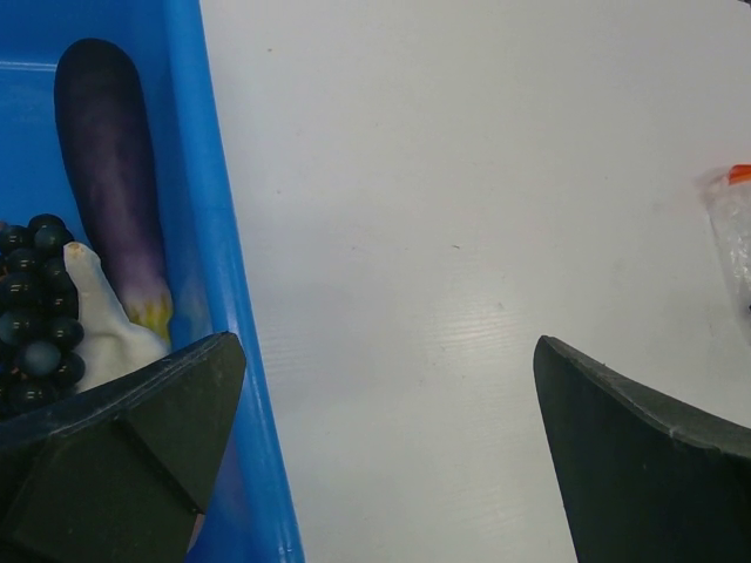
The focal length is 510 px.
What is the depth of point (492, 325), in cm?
42.1
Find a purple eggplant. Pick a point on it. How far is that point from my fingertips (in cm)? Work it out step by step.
Where the fingertips would meet: pixel (386, 344), depth ≈ 14.9 cm
Purple eggplant: pixel (103, 131), depth ≈ 29.4 cm
Forward = object depth - fingertip depth = 29.4 - 14.9 = 14.5 cm
Right of the fingertips ≈ -16.9 cm
Down from the fingertips ≈ -10.7 cm
Straight-line distance = √(forward² + right² + down²) = √(14.5² + (-16.9)² + (-10.7)²) = 24.7 cm
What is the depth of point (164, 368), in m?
0.11
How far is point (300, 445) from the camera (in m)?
0.34
